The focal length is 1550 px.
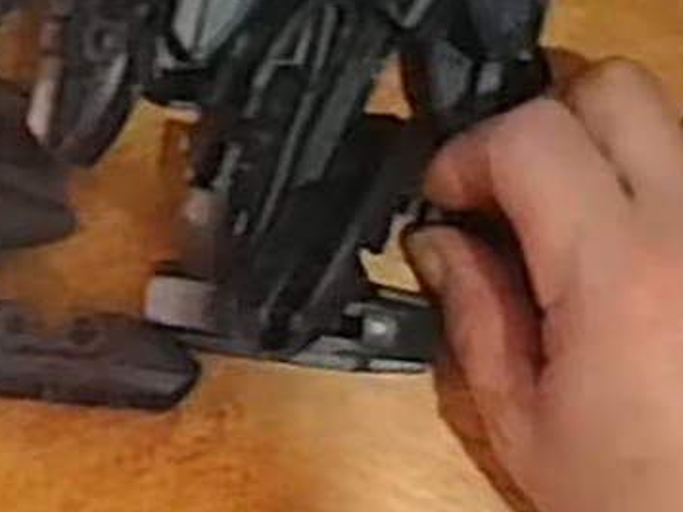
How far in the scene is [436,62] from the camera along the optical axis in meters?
0.385

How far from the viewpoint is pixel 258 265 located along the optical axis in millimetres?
362

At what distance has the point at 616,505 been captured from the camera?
13.30 inches

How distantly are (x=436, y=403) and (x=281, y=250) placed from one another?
0.064 m

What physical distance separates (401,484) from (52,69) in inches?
5.45

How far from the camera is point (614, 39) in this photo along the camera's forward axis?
40.8cm

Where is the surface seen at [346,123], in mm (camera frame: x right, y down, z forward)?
(1, -32, 374)

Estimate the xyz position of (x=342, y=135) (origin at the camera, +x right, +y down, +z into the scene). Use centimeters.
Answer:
(0.0, -2.9, 37.4)

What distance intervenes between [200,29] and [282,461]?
113 mm

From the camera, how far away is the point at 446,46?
383 mm

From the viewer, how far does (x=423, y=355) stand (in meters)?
0.395

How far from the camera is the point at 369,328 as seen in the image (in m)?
0.380

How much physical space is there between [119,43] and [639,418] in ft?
0.466

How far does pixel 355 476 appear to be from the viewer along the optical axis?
1.302 feet

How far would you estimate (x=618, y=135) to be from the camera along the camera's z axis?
359 mm

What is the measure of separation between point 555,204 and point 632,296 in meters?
0.026

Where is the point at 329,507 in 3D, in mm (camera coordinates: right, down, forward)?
(-3, 64, 396)
